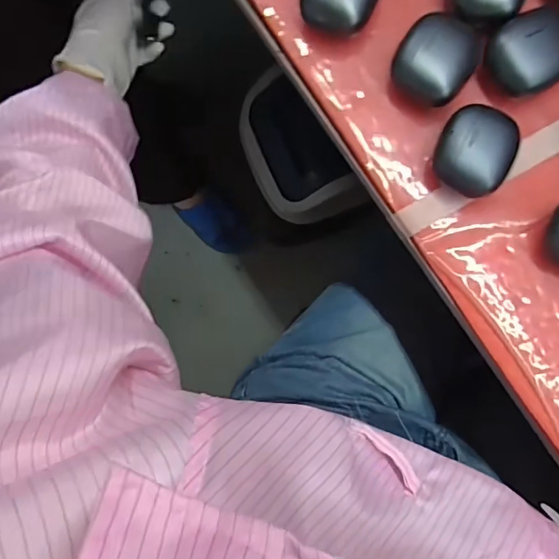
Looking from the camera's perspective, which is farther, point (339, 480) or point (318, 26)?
point (318, 26)

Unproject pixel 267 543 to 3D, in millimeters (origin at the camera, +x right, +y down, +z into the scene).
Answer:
(-3, 77, 137)

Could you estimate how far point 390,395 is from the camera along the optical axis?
45.6 centimetres

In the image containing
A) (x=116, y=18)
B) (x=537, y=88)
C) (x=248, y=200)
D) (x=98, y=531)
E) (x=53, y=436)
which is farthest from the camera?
(x=248, y=200)

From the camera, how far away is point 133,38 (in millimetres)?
472

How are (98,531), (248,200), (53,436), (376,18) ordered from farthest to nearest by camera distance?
(248,200) → (376,18) → (53,436) → (98,531)

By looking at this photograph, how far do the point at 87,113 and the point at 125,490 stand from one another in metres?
0.300

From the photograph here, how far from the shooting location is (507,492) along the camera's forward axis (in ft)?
0.785

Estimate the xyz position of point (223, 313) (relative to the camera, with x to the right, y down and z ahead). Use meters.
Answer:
(-0.124, 0.082, 1.104)

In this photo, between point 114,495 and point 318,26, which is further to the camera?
point 318,26

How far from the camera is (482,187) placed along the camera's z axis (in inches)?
12.40

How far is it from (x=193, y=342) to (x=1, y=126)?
0.789 m

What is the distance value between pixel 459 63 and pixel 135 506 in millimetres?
315

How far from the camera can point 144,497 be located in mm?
147

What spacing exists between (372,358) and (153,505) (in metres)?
0.354

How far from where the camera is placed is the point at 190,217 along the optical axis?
3.647 ft

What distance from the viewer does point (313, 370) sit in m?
0.462

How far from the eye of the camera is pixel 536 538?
0.733 feet

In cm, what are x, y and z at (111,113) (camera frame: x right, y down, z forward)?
(-12.7, -12.5, 39.0)

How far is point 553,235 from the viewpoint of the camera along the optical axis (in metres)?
0.312

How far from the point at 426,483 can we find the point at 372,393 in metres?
0.225

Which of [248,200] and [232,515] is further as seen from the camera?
[248,200]

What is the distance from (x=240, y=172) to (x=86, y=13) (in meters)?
0.593
